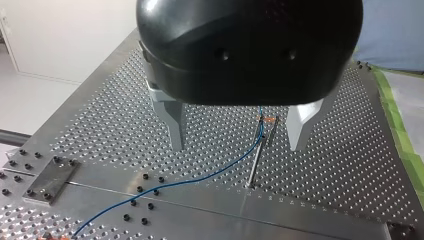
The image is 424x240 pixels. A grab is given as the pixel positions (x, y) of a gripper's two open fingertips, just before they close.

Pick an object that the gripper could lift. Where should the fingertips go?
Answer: [[261, 132], [280, 137]]

